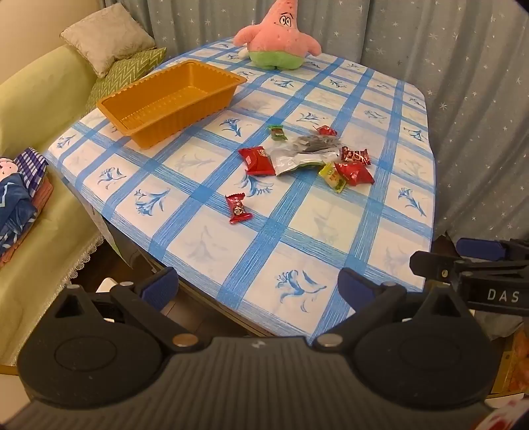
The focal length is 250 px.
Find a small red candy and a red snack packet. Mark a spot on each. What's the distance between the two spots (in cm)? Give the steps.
Small red candy: at (355, 173), depth ≈ 35.2 cm
Red snack packet: at (258, 161), depth ≈ 37.5 cm
Difference across the image ≈ 14.9 cm
Depth difference = 37.5 - 35.2 = 2.3 cm
Straight-line distance = √(difference across the image² + depth difference²) = √(14.9² + 2.3²) = 15.1 cm
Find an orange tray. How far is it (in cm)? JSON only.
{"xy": [181, 94], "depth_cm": 54.3}
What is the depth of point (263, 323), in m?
0.257
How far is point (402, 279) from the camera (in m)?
0.280
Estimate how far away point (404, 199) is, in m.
0.362
